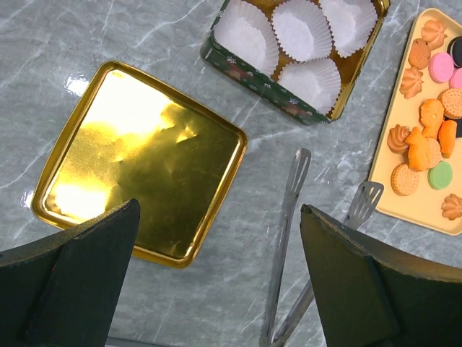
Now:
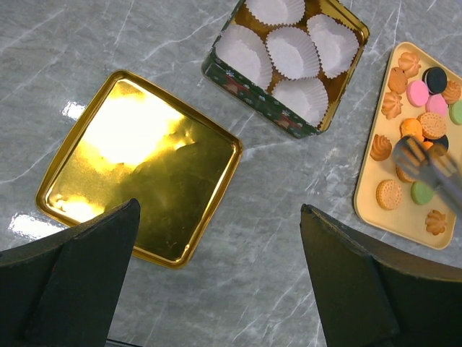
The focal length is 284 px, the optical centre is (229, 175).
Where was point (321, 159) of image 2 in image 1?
[332, 146]
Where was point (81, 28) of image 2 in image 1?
[64, 13]
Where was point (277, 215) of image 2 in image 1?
[285, 208]
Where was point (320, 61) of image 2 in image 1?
[332, 38]
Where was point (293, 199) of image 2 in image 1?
[302, 190]
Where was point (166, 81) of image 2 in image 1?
[162, 69]
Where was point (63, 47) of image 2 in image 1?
[46, 37]
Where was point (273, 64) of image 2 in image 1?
[279, 45]
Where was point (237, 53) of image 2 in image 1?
[239, 32]
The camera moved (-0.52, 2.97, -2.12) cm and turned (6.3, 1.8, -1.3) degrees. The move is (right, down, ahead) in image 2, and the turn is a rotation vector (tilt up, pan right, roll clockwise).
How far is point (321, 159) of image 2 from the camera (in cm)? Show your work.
Match in image 1: (332, 146)
Lens distortion: small
Without the rotation = (332, 146) rotated by (-6.3, -1.8, 1.3) degrees = (322, 180)
Disparity in y = 180 − 159 = 21 px
Pixels from centre = 180 − 175 = 5 px
Depth = (focal length × move down − pixels from centre × move ahead) / disparity = (284 × 2.97 − 5 × (-2.12)) / 21 = (843.48 − (-10.6)) / 21 = 854.08 / 21 = 40.7 cm
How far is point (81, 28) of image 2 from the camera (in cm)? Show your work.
Match in image 1: (64, 13)
Lens distortion: small
Without the rotation = (64, 13) rotated by (-6.3, -1.8, 1.3) degrees = (65, 46)
Disparity in y = 46 − 28 = 18 px
Pixels from centre = 46 − 175 = -129 px
Depth = (focal length × move down − pixels from centre × move ahead) / disparity = (284 × 2.97 − (-129) × (-2.12)) / 18 = (843.48 − 273.48) / 18 = 570 / 18 = 31.7 cm
